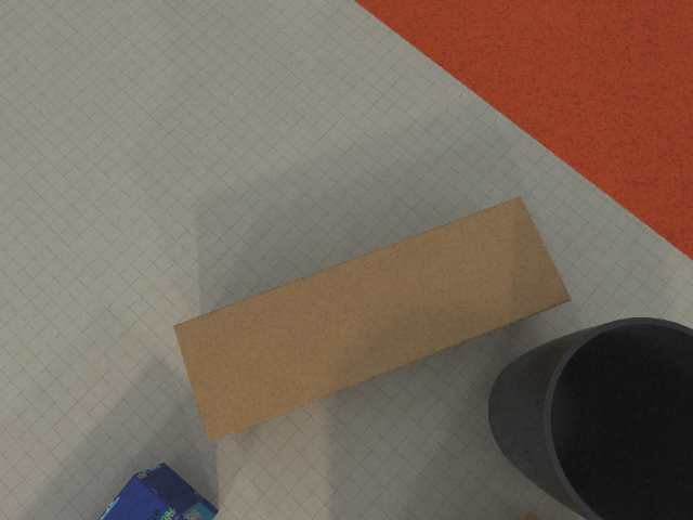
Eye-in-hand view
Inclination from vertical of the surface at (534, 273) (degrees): 90
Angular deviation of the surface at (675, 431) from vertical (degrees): 3
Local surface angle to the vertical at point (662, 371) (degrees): 2
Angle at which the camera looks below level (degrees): 76
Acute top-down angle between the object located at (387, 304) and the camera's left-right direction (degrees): 21
